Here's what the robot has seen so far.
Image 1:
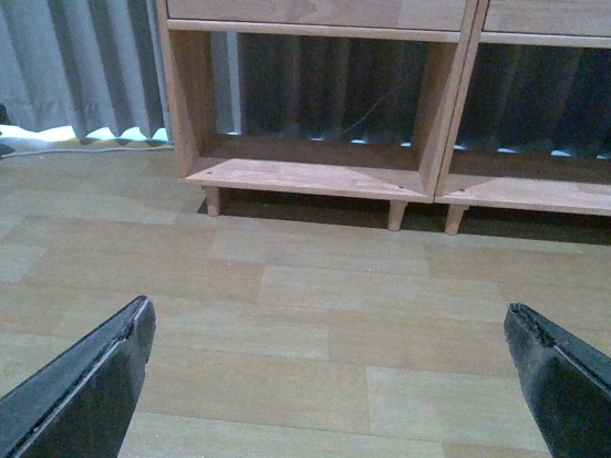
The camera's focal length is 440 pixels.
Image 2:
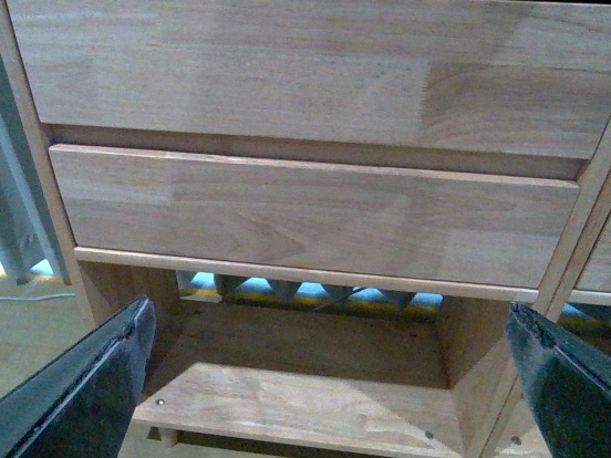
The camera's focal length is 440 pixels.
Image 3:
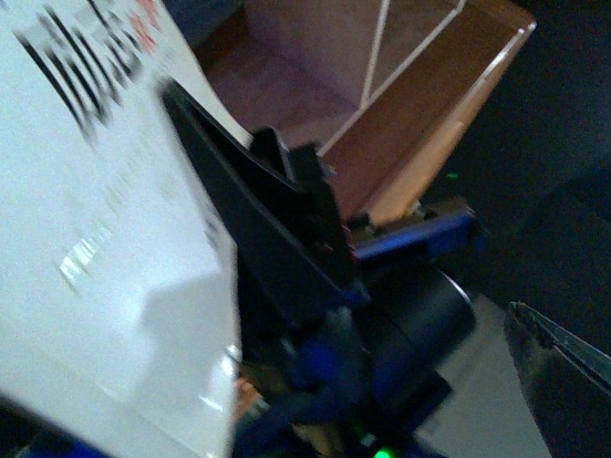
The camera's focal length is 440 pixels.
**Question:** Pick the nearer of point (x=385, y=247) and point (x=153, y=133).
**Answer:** Point (x=153, y=133)

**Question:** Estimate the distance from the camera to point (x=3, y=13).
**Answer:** 7.6 centimetres

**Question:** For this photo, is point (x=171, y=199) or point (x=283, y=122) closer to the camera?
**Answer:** Point (x=171, y=199)

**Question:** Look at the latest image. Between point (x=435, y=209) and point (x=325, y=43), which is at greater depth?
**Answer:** Point (x=325, y=43)

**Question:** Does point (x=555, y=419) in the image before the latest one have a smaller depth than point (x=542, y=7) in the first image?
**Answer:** Yep

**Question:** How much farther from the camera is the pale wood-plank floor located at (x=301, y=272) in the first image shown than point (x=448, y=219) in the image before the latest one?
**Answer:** 52.9 centimetres

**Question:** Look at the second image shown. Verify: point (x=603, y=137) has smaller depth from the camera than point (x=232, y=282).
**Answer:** Yep

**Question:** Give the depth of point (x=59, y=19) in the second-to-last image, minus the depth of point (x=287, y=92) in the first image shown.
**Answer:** -80.2 centimetres

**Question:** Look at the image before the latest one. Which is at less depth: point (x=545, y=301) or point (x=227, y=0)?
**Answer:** Point (x=227, y=0)

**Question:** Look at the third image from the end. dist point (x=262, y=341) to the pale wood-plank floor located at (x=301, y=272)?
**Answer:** 21.9 centimetres

